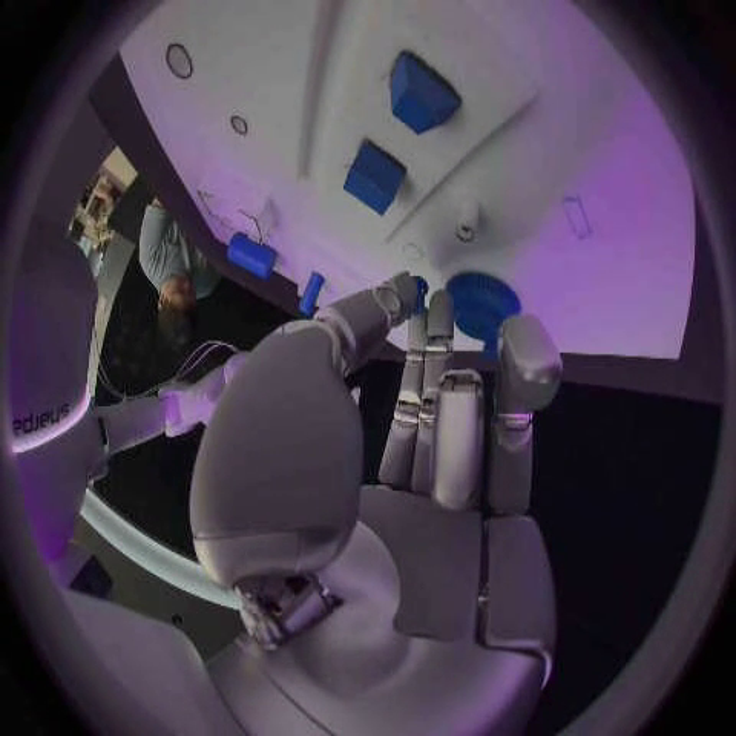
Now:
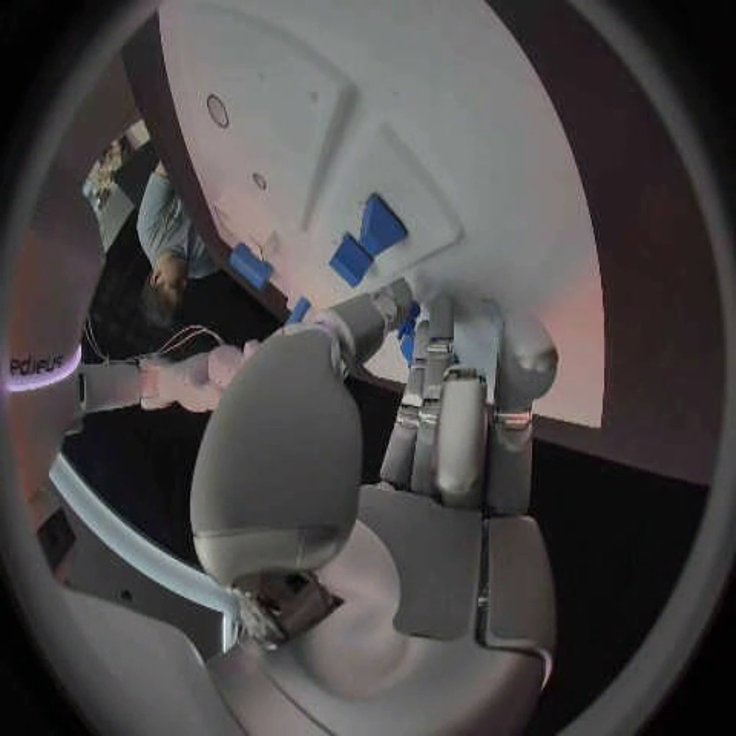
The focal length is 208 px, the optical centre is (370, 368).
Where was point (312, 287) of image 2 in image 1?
[324, 255]
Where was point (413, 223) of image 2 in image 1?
[464, 87]
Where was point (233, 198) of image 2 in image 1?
[216, 172]
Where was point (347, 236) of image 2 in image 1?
[366, 143]
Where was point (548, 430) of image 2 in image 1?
[612, 372]
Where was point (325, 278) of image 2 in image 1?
[339, 234]
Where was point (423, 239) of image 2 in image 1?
[482, 111]
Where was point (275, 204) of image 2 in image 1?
[263, 149]
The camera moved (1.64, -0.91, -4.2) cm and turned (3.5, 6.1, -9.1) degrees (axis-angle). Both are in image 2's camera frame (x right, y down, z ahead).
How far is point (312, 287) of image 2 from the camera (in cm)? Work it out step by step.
Same point in image 1: (324, 255)
Lens distortion: too large to triangulate
Depth: about 24.1 cm
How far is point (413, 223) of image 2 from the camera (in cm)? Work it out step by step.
Same point in image 1: (464, 87)
Lens distortion: too large to triangulate
Depth: about 8.8 cm
